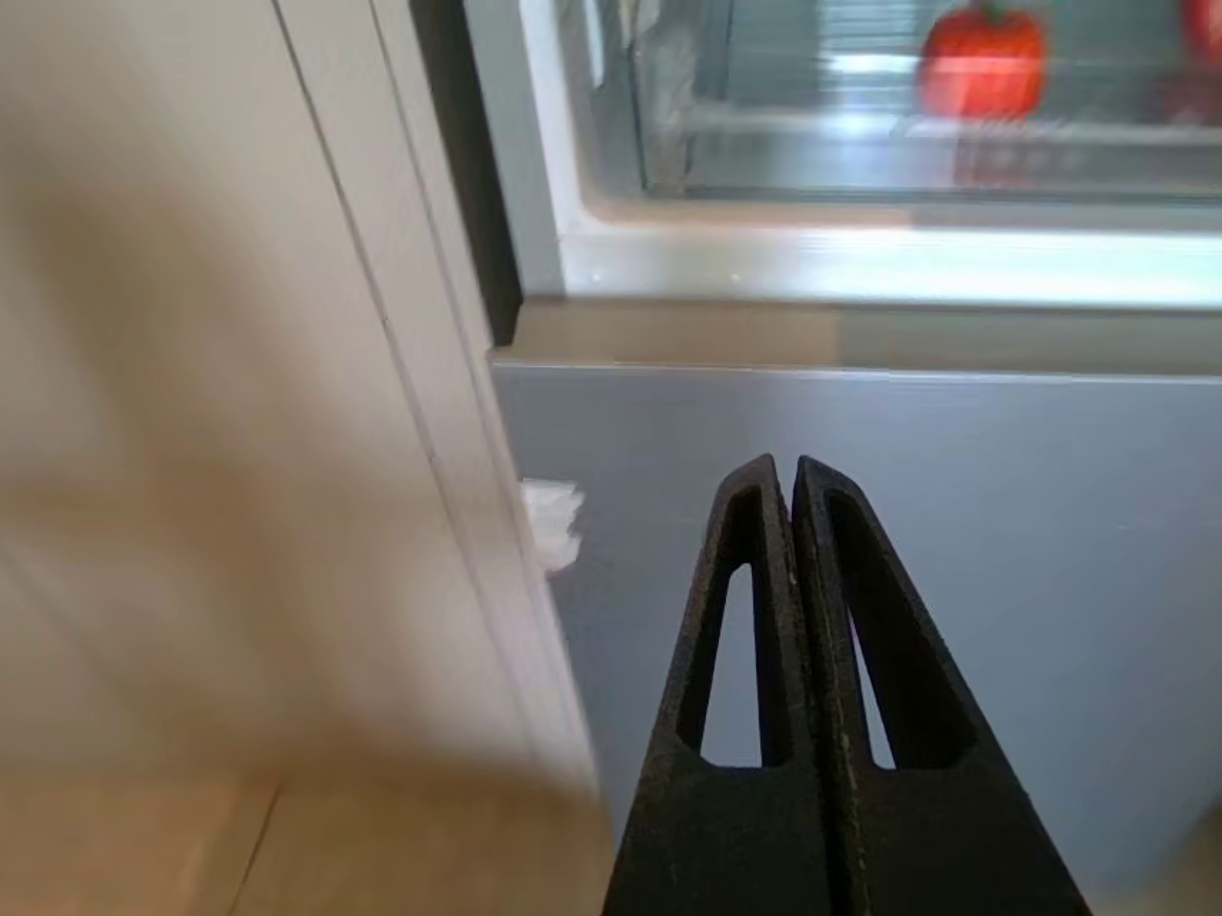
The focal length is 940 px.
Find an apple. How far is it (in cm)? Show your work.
Pixel: (982, 65)
Edge pixels: (922, 56), (1044, 72)
Size in the image = √((1044 - 922)² + (72 - 56)²) = 123 px
Actual size ≈ 7.2 cm
Distance from the camera = focal length × actual size / size in the image = 940 × 7.2 / 123 = 55.0 cm
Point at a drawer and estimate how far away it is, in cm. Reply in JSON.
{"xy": [1034, 142], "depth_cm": 54.7}
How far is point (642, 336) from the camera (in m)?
0.553
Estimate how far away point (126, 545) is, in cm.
83.9
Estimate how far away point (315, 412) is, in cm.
69.6
